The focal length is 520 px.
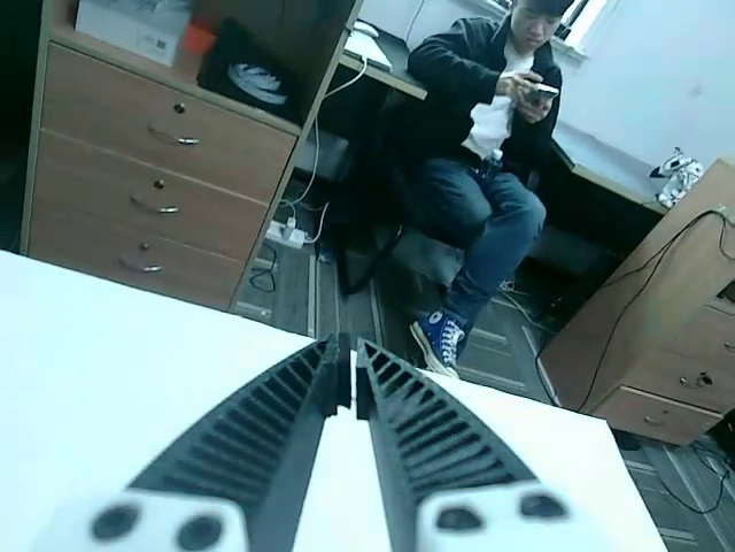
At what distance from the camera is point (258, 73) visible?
1.178 metres

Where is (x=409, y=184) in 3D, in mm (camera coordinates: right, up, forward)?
(101, 292, 1643)

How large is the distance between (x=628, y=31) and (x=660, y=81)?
0.817ft

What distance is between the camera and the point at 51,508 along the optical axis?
0.291m

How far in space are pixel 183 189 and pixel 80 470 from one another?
0.990 metres

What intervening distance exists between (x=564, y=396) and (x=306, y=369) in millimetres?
1788

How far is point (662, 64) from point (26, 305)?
228.4 cm

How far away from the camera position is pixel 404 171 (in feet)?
5.489

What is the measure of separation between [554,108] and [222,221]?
1076mm

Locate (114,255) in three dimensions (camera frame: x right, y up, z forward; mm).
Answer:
(-661, 51, 1305)

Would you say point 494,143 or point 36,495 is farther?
point 494,143

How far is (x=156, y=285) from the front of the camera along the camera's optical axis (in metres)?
1.372

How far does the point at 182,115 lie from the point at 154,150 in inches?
4.25

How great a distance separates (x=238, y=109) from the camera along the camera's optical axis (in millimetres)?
1109

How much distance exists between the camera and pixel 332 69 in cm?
109.9

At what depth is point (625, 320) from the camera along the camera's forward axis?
5.192ft

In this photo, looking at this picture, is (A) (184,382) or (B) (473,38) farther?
(B) (473,38)

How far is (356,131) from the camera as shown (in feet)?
6.394

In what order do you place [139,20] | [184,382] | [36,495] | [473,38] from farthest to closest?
[473,38] > [139,20] > [184,382] > [36,495]

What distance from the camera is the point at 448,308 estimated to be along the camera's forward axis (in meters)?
1.417

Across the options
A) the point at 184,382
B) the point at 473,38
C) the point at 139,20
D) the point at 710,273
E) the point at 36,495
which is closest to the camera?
the point at 36,495

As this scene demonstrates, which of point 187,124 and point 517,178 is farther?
point 517,178

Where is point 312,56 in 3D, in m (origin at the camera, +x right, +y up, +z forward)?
(-0.145, 0.494, 1.169)
